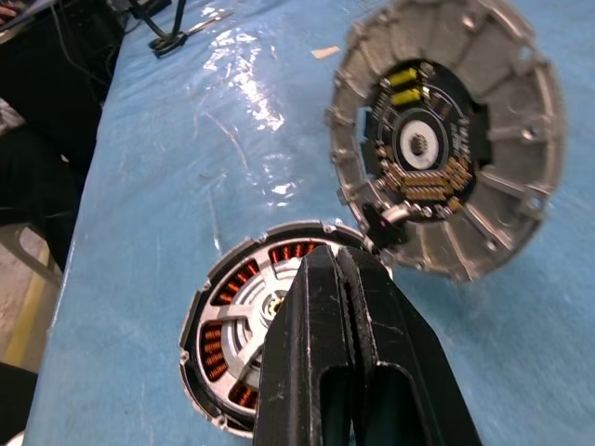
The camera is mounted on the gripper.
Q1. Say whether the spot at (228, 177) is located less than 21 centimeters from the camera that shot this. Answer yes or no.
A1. No

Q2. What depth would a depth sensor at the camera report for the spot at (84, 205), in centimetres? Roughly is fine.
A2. About 33 centimeters

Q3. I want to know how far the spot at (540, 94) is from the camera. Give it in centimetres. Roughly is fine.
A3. About 9 centimeters

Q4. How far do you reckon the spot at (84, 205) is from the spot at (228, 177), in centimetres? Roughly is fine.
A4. About 15 centimeters

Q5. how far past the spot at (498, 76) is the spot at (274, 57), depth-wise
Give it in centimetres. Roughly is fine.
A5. About 31 centimeters

